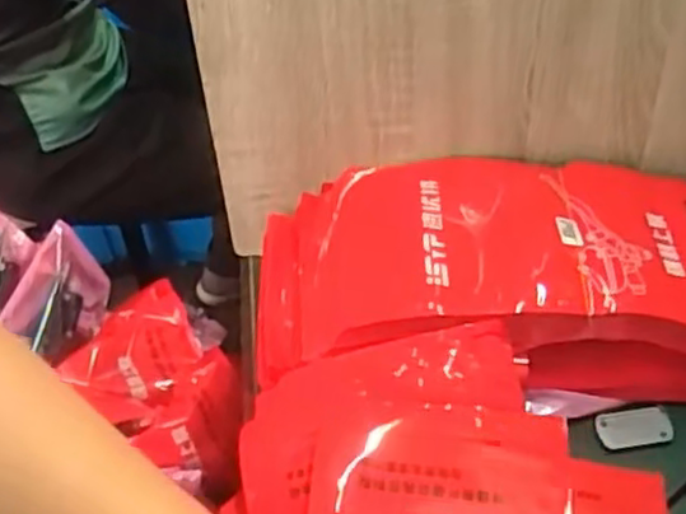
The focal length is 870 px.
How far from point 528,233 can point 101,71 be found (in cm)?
65.5

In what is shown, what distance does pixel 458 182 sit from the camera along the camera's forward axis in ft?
2.23

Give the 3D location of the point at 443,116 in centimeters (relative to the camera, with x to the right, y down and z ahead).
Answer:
(7.8, -11.0, 67.5)

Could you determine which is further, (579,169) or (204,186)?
(204,186)

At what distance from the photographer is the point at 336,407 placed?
1.889 ft

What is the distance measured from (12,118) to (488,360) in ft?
2.34

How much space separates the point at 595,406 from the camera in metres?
0.64

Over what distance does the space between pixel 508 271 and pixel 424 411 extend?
117 millimetres

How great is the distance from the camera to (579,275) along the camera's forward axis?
0.60m

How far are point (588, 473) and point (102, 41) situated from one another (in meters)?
0.82

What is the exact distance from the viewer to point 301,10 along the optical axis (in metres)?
0.61

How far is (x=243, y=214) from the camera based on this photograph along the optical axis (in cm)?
72.3

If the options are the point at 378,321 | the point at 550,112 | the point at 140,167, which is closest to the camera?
the point at 378,321

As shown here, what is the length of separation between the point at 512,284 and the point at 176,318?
456 millimetres

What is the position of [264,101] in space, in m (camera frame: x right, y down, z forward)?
(-0.060, -0.118, 0.654)

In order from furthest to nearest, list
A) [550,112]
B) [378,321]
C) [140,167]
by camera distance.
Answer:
[140,167] → [550,112] → [378,321]

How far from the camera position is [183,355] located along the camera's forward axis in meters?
0.92

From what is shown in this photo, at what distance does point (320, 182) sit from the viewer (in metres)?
0.70

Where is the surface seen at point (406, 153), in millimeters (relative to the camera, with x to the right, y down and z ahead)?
(51, -83, 694)

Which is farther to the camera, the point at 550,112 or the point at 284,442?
the point at 550,112

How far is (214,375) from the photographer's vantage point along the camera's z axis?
34.84 inches

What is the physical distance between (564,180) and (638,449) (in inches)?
8.34

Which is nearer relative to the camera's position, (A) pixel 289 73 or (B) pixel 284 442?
(B) pixel 284 442
